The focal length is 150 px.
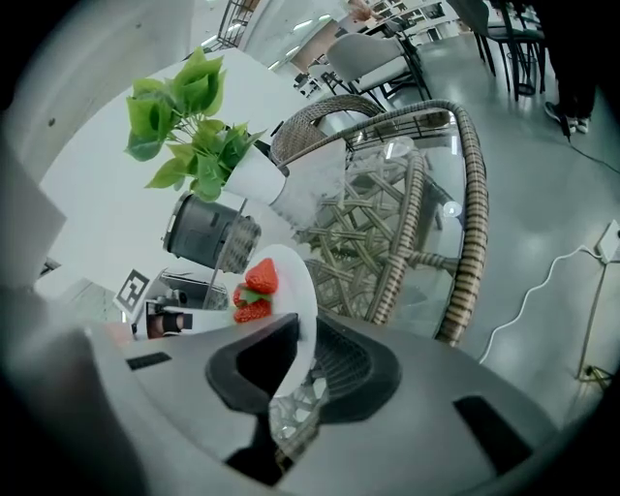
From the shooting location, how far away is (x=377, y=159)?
5.45 inches

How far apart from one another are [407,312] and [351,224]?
9.2cm

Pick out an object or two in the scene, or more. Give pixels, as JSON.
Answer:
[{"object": "plate", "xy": [296, 282]}]

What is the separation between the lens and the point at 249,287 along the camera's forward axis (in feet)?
0.460

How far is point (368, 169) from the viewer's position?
0.145m

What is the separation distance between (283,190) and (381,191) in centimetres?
21.4

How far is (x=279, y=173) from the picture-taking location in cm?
27.6

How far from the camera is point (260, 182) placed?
0.252m

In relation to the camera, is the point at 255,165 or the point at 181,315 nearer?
the point at 181,315

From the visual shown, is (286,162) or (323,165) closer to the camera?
(323,165)

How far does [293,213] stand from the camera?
23.2cm

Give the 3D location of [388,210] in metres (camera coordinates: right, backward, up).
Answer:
(0.068, -0.115, 0.030)

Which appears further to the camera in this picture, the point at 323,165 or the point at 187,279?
the point at 187,279

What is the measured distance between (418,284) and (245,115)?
2.156 meters

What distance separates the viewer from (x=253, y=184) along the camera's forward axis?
0.817 feet

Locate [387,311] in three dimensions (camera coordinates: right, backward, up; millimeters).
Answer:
(53, -90, -46)

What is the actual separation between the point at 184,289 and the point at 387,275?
1.665m

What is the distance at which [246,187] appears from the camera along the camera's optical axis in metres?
0.249
